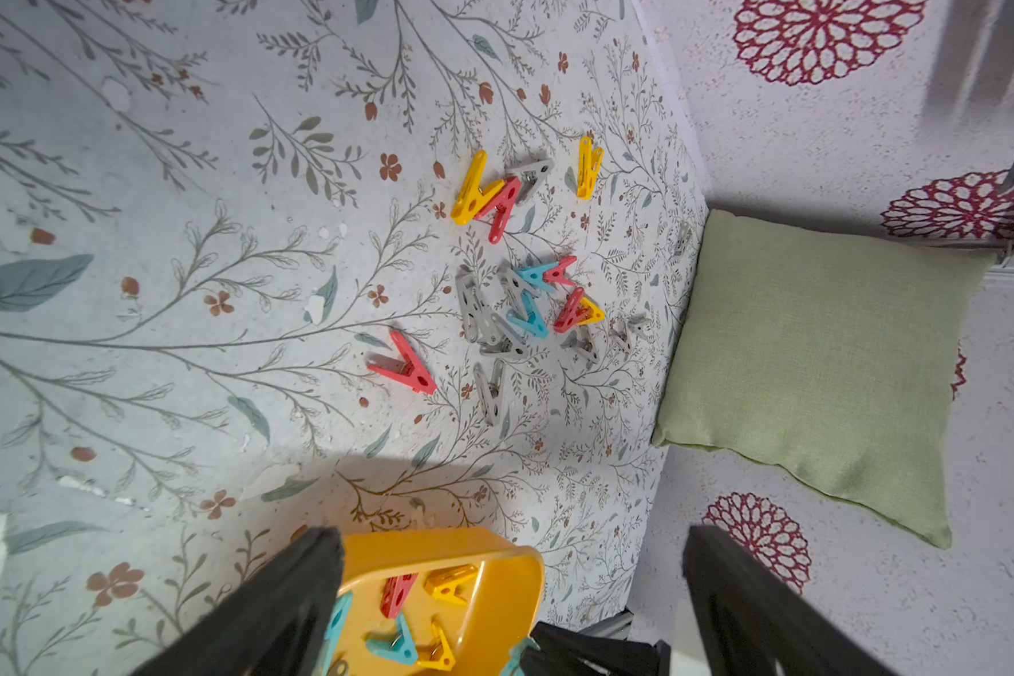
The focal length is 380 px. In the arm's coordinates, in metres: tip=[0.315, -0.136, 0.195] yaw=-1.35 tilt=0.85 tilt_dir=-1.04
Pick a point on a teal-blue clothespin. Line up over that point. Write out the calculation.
Teal-blue clothespin: at (398, 651)
Where the gripper would land: (276, 368)
Error right in the picture ≈ 0.048 m
Error up in the picture ≈ -0.224 m
Picture right, in the arm's axes = (cos(yaw), sin(yaw)) = (cos(-1.35), sin(-1.35)) = (0.219, -0.976)
Picture up, in the arm's axes = (-sin(yaw), cos(yaw)) = (0.976, 0.219)
Move = error right × picture right + error up × picture up = 0.048 × (0.219, -0.976) + (-0.224) × (0.976, 0.219) = (-0.208, -0.096) m
Goal = tip + move = (0.315, -0.136) + (-0.208, -0.096) = (0.107, -0.232) m
Length of the move = √((-0.208)² + (-0.096)²) = 0.229 m
Already lined up (within 0.02 m)? 0.229 ≥ 0.02, so no
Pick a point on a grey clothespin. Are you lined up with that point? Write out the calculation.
Grey clothespin: at (486, 386)
Where the gripper would land: (276, 368)
Error right in the picture ≈ 0.154 m
Error up in the picture ≈ -0.054 m
Picture right, in the arm's axes = (cos(yaw), sin(yaw)) = (cos(-1.35), sin(-1.35)) = (0.219, -0.976)
Picture up, in the arm's axes = (-sin(yaw), cos(yaw)) = (0.976, 0.219)
Move = error right × picture right + error up × picture up = 0.154 × (0.219, -0.976) + (-0.054) × (0.976, 0.219) = (-0.019, -0.162) m
Goal = tip + move = (0.315, -0.136) + (-0.019, -0.162) = (0.296, -0.298) m
Length of the move = √((-0.019)² + (-0.162)²) = 0.163 m
Lined up (within 0.02 m)? 0.163 ≥ 0.02, so no
